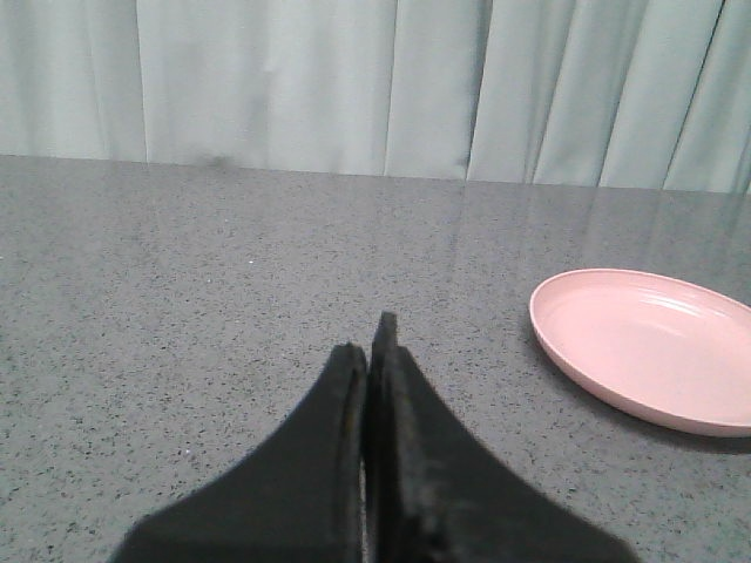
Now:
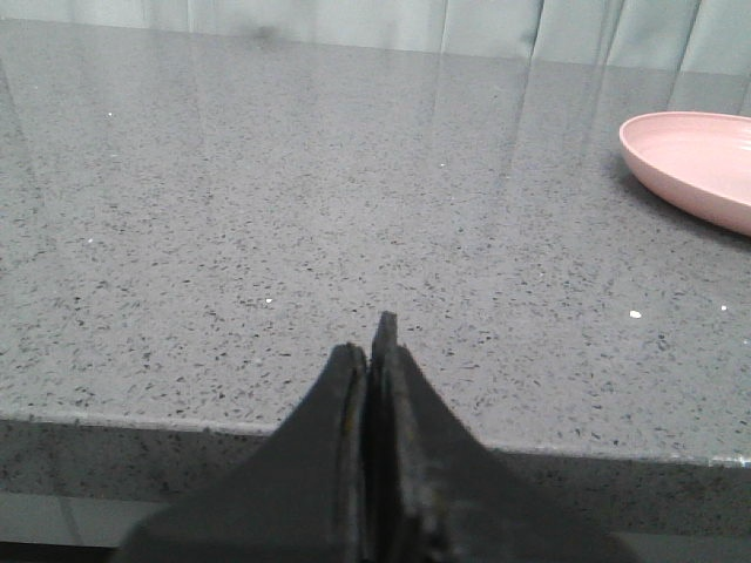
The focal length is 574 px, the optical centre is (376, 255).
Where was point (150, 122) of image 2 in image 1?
[111, 298]
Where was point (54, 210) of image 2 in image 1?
[24, 430]
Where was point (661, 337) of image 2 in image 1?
hidden
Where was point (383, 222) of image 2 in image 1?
hidden
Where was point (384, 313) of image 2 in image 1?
on the gripper
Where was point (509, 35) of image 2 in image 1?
[445, 160]
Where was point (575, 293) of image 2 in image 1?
hidden
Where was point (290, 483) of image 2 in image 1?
on the gripper
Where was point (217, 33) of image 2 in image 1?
[174, 163]
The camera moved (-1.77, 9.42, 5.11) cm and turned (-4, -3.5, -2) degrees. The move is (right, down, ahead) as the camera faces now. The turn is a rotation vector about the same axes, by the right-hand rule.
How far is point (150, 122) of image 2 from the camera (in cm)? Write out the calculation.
In image 1: (111, 298)
Lens distortion: small
Corrected for the turn = (111, 298) rotated by (4, 3.5, 2) degrees = (152, 249)
Disparity in y = 249 - 122 = 127 px
Pixels from centre = 249 - 255 = -6 px
Depth = (focal length × move down - pixels from centre × move ahead) / disparity = (574 × 9.42 - (-6) × 5.11) / 127 = (5407.08 - (-30.66)) / 127 = 5437.74 / 127 = 42.8 cm
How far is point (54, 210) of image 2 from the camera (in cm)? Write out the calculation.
In image 1: (24, 430)
Lens distortion: small
Corrected for the turn = (24, 430) rotated by (4, 3.5, 2) degrees = (71, 371)
Disparity in y = 371 - 210 = 161 px
Pixels from centre = 371 - 255 = 116 px
Depth = (focal length × move down - pixels from centre × move ahead) / disparity = (574 × 9.42 - 116 × 5.11) / 161 = (5407.08 - 592.76) / 161 = 4814.32 / 161 = 29.9 cm
